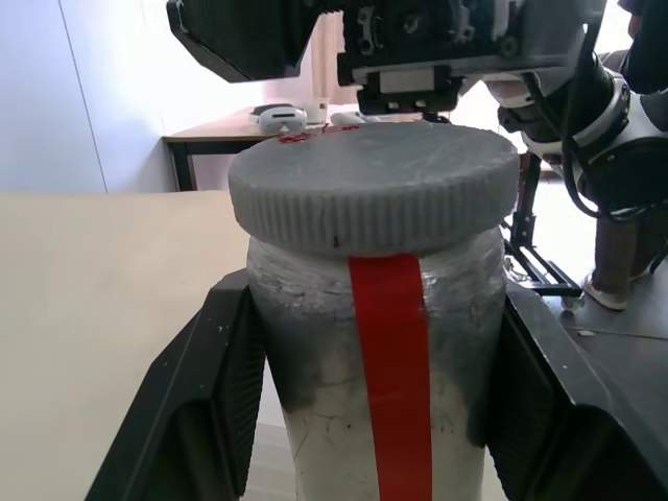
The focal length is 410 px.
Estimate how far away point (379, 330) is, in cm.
6.1
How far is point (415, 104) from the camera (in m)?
0.149
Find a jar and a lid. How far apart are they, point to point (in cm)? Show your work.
Jar: at (387, 419), depth ≈ 6.8 cm
Lid: at (372, 188), depth ≈ 5.5 cm
Difference in the image plane ≈ 3.6 cm
Depth difference = 6.8 − 5.5 = 1.3 cm
Distance = √(difference in the image plane² + depth difference²) = √(3.6² + 1.3²) = 3.8 cm
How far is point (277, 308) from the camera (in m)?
0.069
